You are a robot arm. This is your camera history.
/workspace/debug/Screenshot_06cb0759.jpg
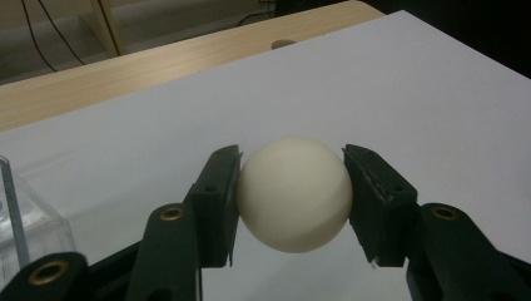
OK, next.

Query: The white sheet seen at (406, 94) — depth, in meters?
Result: Maybe 0.336 meters.
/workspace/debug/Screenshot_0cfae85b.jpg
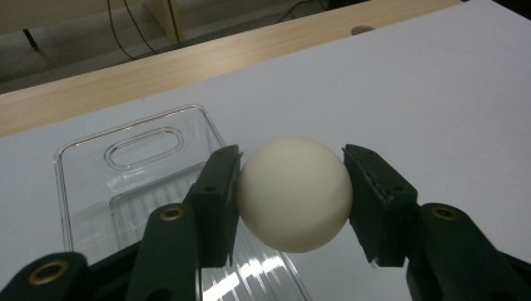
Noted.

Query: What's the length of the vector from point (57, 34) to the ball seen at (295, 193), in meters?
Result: About 1.955 meters apart.
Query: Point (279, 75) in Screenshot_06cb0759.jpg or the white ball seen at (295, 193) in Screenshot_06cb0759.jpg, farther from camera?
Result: The farther one is point (279, 75) in Screenshot_06cb0759.jpg.
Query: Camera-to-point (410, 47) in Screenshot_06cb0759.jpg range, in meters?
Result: I'd say 0.406 meters.
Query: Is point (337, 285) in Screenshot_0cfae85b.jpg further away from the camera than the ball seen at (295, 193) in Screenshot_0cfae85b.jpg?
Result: Yes
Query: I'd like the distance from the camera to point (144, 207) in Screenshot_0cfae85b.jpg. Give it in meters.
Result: Its depth is about 0.228 meters.
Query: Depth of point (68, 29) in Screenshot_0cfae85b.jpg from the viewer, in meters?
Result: The depth is 1.528 meters.
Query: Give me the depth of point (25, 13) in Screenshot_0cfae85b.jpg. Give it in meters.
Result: About 1.028 meters.
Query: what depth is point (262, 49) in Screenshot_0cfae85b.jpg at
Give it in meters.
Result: Approximately 0.396 meters.
